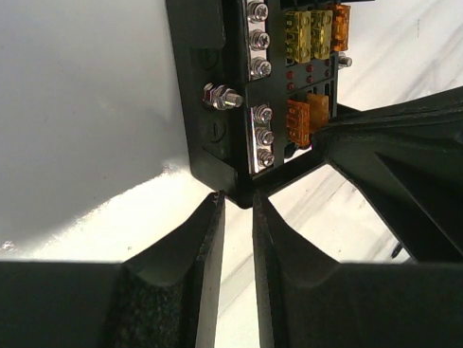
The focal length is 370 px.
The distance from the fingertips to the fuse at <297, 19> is 7 centimeters.
